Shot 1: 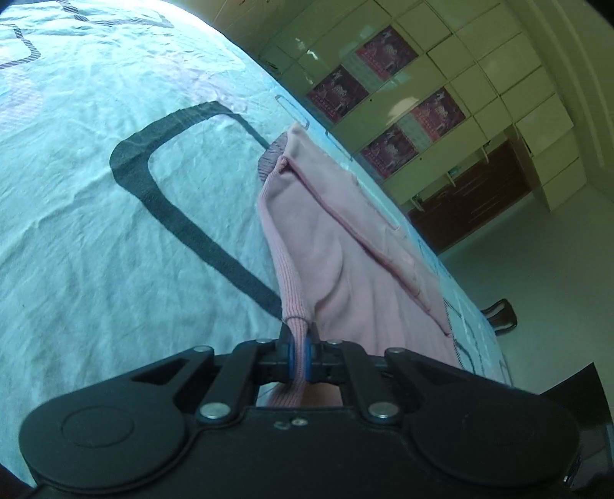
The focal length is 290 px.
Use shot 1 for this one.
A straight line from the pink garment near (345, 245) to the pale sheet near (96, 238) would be 0.30 meters long.
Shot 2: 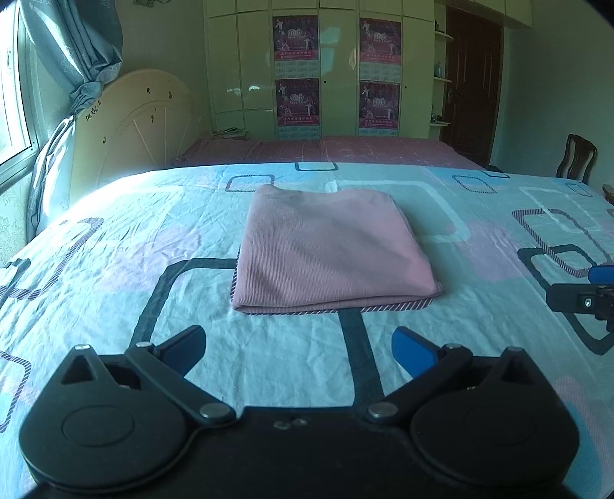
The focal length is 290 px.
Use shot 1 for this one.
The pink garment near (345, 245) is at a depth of 0.37 meters.
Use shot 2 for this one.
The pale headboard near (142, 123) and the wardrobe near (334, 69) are 1.75 meters apart.
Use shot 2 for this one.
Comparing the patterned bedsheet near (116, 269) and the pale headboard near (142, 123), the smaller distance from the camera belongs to the patterned bedsheet.
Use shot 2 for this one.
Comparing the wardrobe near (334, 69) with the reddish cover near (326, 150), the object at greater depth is the wardrobe.
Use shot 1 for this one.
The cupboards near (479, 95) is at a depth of 2.00 meters.
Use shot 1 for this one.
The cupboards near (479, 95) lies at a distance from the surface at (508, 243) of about 1.84 meters.
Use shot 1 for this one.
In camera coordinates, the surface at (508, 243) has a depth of 2.89 meters.
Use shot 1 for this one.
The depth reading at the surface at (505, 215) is 3.12 meters.
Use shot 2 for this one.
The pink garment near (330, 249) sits 0.37 meters from the camera.
